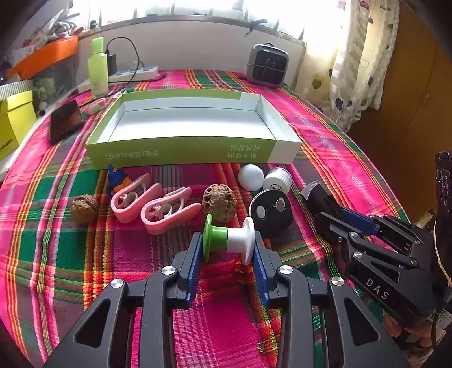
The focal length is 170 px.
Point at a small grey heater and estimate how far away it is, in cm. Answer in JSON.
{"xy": [267, 69], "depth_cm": 40.0}
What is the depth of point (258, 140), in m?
0.172
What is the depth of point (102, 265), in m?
0.101
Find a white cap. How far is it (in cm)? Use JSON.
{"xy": [278, 178], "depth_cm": 15.2}
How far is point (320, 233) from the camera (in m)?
0.149
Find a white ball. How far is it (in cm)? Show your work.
Position in the image: (251, 177)
Opposite edges: (238, 173), (263, 182)
Apparent size = sqrt((263 - 238)^2 + (182 - 173)^2) = 27 px
Actual size ≈ 2.5 cm
Distance from the camera = focal length * actual size / apparent size = 170 * 2.5 / 27 = 15.7 cm
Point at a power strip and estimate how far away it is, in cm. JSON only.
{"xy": [133, 75], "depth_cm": 32.9}
